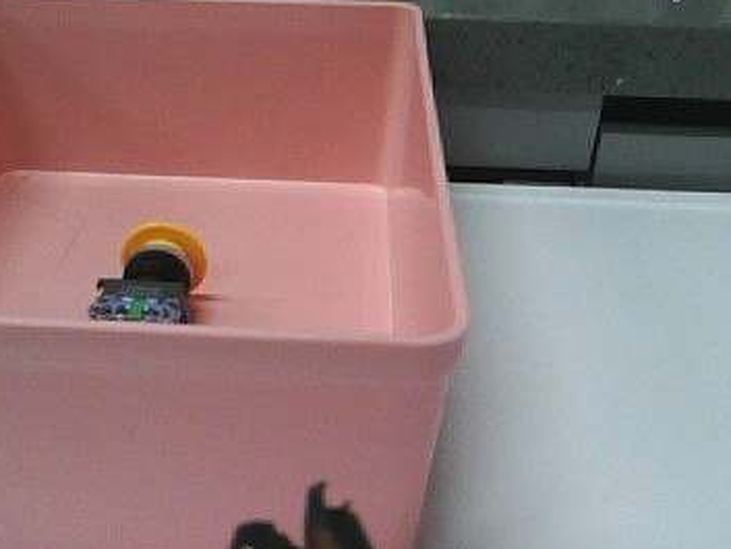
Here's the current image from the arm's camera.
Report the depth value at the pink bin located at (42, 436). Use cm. 28.3 cm
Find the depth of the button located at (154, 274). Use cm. 42.5 cm
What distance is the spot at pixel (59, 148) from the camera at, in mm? 565 mm
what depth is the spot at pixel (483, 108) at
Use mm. 584 mm
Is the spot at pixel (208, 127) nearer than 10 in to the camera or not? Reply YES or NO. NO
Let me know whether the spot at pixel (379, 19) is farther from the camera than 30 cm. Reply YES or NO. YES
